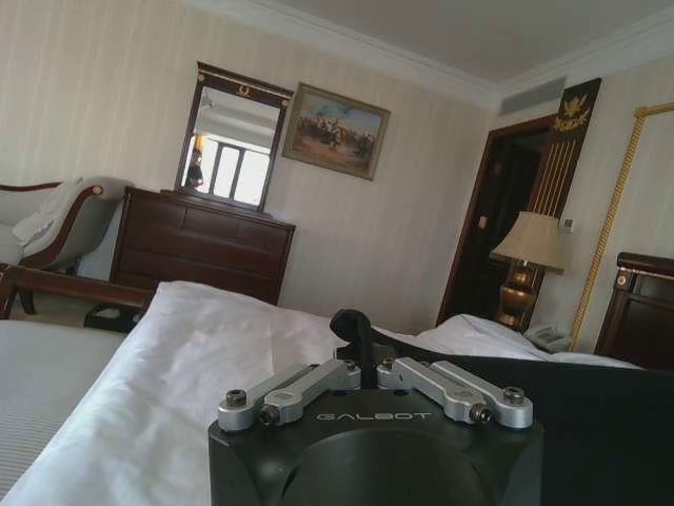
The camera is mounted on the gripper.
the spot at pixel 234,275-the spot at pixel 448,96 closer to camera ... the spot at pixel 234,275
camera-to-spot at pixel 280,254 distance ... 9.9 ft
closer to viewer the spot at pixel 73,61 vs the spot at pixel 523,167 ... the spot at pixel 73,61
Distance (the spot at pixel 523,167, the spot at pixel 44,479) ... 12.4 ft
the spot at pixel 398,135 to the spot at pixel 44,479 depth separation ... 10.1 ft
